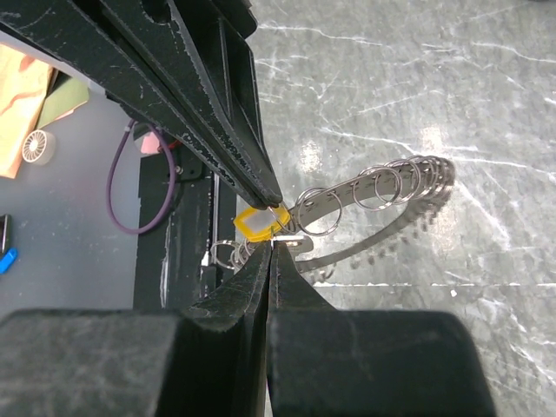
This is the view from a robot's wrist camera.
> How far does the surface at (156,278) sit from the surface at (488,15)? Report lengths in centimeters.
53.7 cm
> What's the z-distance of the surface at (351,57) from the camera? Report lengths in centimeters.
45.0 cm
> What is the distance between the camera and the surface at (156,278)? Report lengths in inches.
18.6 in
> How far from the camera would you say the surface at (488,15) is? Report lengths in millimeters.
401 mm
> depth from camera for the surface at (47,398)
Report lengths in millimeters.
29 mm
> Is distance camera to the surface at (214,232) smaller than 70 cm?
Yes
